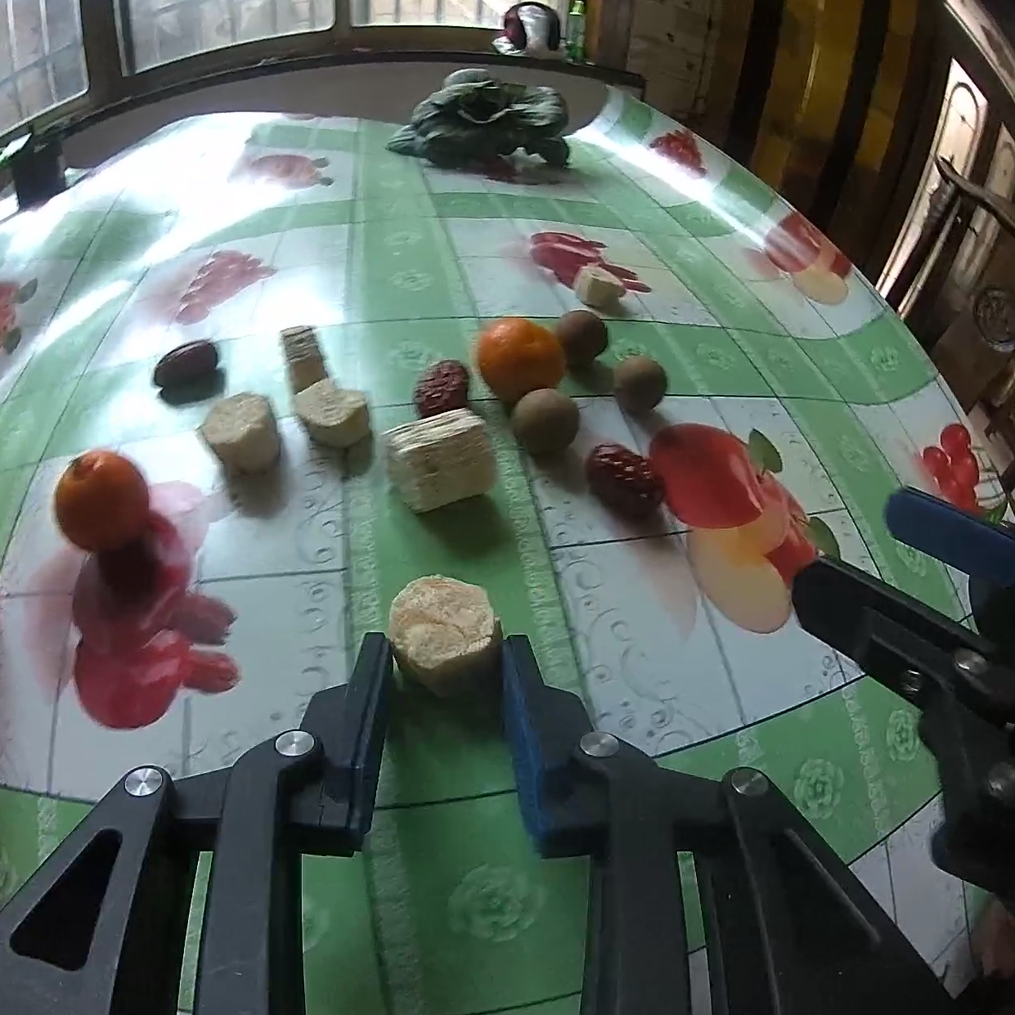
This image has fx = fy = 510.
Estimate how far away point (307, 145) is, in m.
0.377
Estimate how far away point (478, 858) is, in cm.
10.2
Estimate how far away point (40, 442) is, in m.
0.175
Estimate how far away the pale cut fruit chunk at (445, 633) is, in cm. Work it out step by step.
Actual size ≈ 2.8 cm
Edges: (417, 578), (467, 677)
Size in pixels = √((467 − 417)² + (677 − 578)²) = 111 px
Depth = focal length × actual size ÷ size in pixels = 510 × 2.8 ÷ 111 = 12.9 cm
